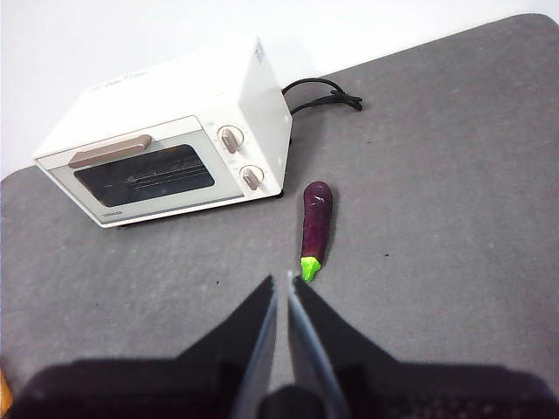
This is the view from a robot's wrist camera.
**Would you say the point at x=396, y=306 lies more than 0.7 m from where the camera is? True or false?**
false

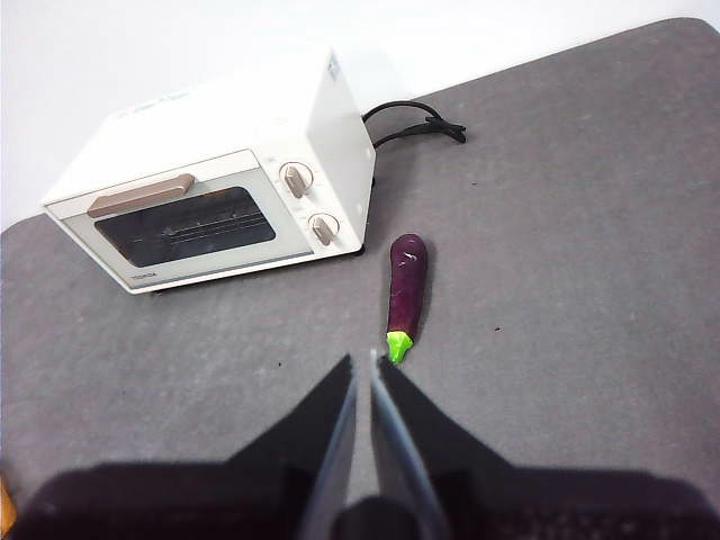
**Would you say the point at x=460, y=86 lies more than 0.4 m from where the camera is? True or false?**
true

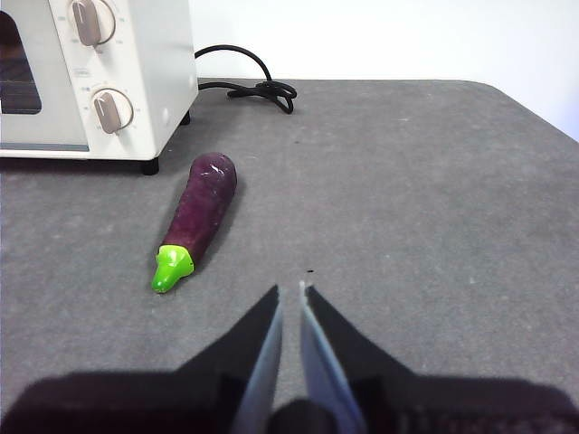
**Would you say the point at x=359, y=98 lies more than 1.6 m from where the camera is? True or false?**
false

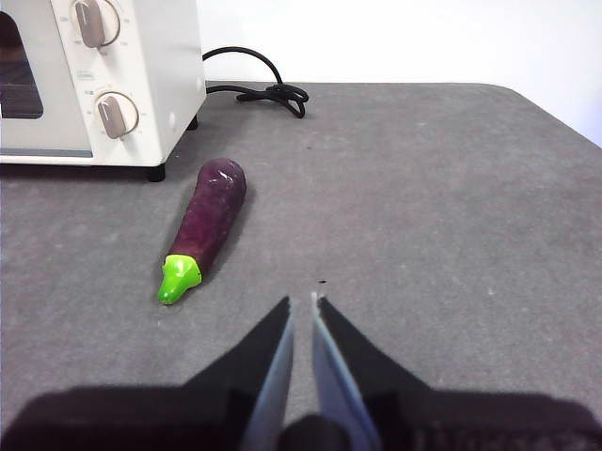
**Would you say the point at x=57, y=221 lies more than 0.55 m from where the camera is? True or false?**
false

